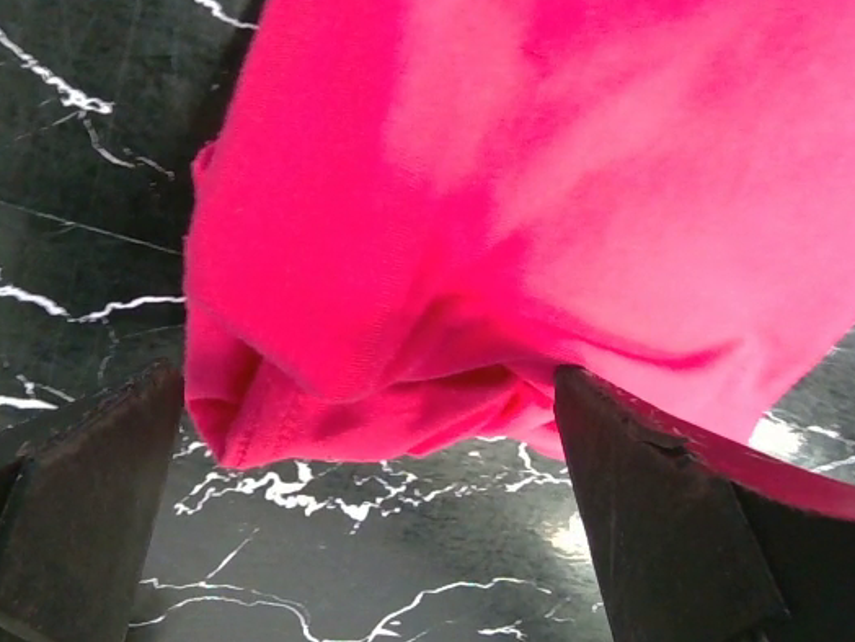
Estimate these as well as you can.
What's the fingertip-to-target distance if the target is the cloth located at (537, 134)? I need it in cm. Around 6.5 centimeters to the cloth located at (537, 134).
